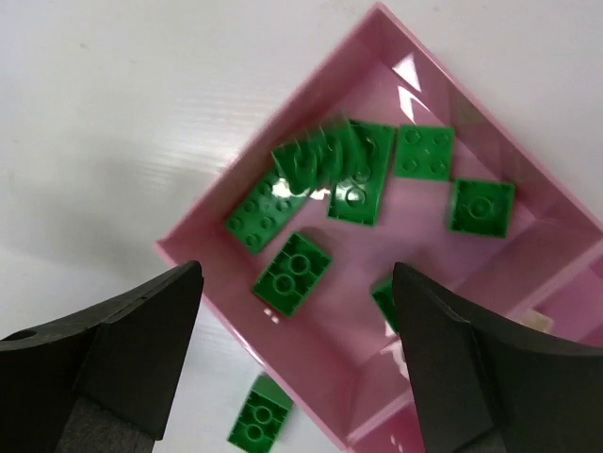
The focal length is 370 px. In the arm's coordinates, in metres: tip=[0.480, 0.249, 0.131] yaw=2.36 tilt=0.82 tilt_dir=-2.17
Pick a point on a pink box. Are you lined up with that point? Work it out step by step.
Pink box: pixel (415, 236)
Going straight down, the gripper lands at: (332, 241)
Offset right in the picture ≈ 0.054 m
Offset up in the picture ≈ 0.004 m
Picture right, in the arm's axes = (cos(yaw), sin(yaw)) = (cos(2.36), sin(2.36)) = (-0.710, 0.704)
Picture up, in the arm's axes = (-sin(yaw), cos(yaw)) = (-0.704, -0.710)
Move = offset right × picture right + offset up × picture up = 0.054 × (-0.710, 0.704) + 0.004 × (-0.704, -0.710) = (-0.041, 0.035) m
New position = tip + move = (0.480, 0.249) + (-0.041, 0.035) = (0.439, 0.284) m
Distance to move = √((-0.041)² + 0.035²) = 0.054 m
Lined up (within 0.02 m)? 0.054 ≥ 0.02, so no
